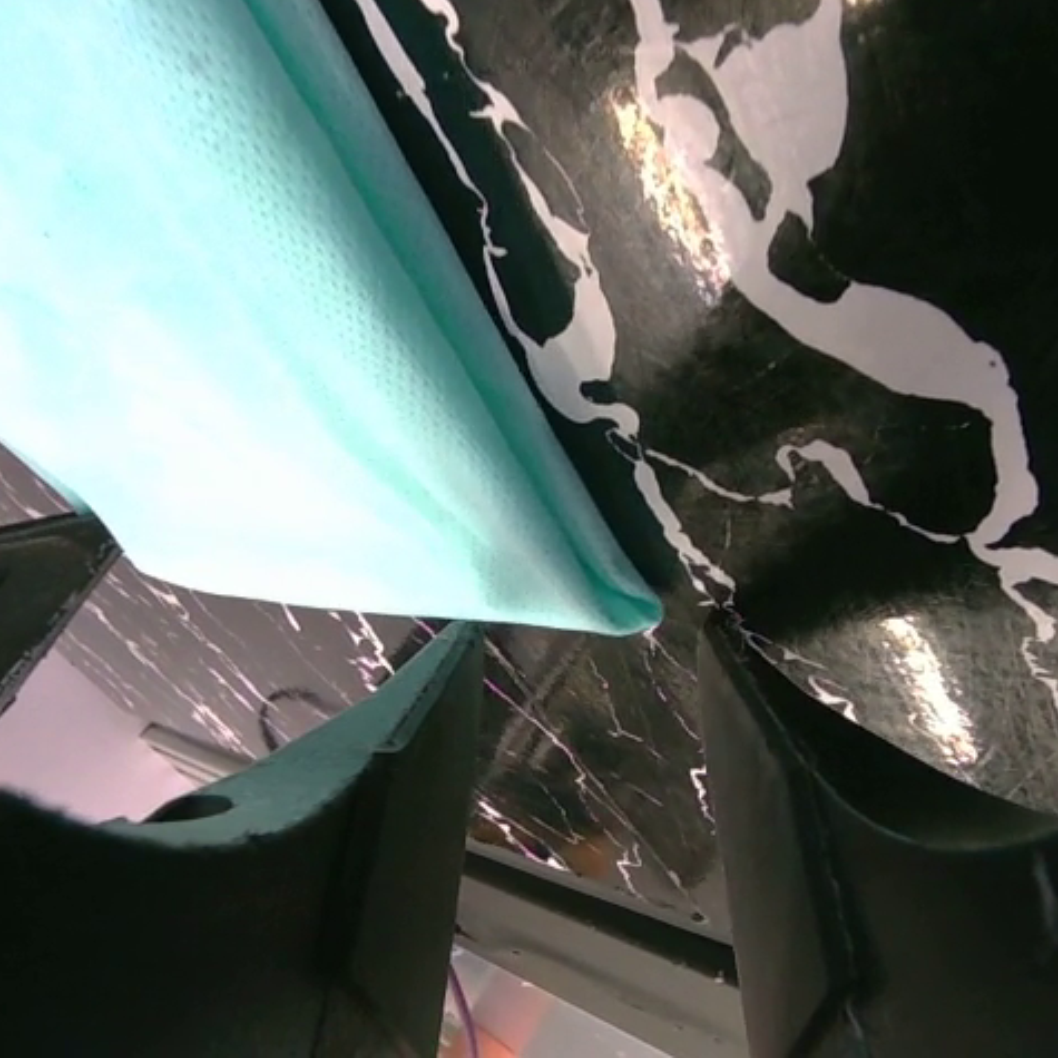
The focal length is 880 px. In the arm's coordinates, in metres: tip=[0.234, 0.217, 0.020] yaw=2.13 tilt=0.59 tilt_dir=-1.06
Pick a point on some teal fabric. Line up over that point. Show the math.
Teal fabric: pixel (168, 257)
Going straight down, the gripper lands at: (591, 643)
Error right in the image ≈ -0.070 m
Error up in the image ≈ 0.056 m
Image right, in the arm's axes = (cos(yaw), sin(yaw)) = (cos(2.13), sin(2.13)) = (-0.531, 0.848)
Image up, in the arm's axes = (-sin(yaw), cos(yaw)) = (-0.848, -0.531)
Move = error right * image right + error up * image up = -0.070 * (-0.531, 0.848) + 0.056 * (-0.848, -0.531) = (-0.010, -0.089) m
Target = tip + move = (0.234, 0.217) + (-0.010, -0.089) = (0.224, 0.128) m
Length of the move = sqrt((-0.010)^2 + (-0.089)^2) = 0.090 m
Lined up to begin with (within 0.02 m)? 0.090 >= 0.02, so no
